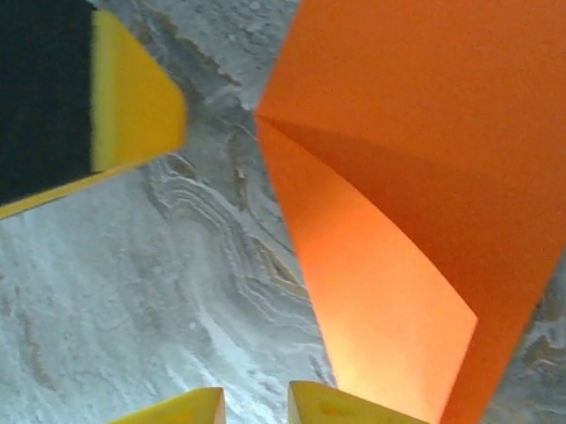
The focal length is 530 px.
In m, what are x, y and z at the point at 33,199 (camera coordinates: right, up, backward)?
(-0.050, 0.002, -0.103)

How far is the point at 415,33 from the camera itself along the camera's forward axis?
0.161 metres

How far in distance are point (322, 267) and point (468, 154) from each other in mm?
54

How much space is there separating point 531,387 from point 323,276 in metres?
0.064

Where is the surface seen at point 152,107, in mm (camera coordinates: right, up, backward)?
(-31, 25, -124)

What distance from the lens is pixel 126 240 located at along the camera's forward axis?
0.661 feet

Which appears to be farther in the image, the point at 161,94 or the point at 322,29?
the point at 322,29

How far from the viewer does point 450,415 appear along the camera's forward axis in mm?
150

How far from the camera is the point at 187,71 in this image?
7.61 inches

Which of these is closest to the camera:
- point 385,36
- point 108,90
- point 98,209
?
point 108,90

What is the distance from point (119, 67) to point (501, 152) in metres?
0.104

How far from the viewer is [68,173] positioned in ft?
0.340

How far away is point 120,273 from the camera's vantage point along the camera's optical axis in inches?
7.94

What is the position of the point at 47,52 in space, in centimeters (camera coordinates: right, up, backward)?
(-4.7, 3.2, -10.2)

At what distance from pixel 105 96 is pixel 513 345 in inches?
4.86

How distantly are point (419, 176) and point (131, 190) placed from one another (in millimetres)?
107

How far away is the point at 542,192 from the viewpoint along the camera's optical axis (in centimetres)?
14.7

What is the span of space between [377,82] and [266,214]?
0.055 metres

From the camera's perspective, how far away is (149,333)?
19.6 centimetres

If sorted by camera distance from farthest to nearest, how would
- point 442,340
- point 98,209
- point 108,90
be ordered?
1. point 98,209
2. point 442,340
3. point 108,90

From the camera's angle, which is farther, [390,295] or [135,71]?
[390,295]

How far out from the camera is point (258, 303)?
0.589 feet

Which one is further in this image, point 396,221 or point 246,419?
point 246,419
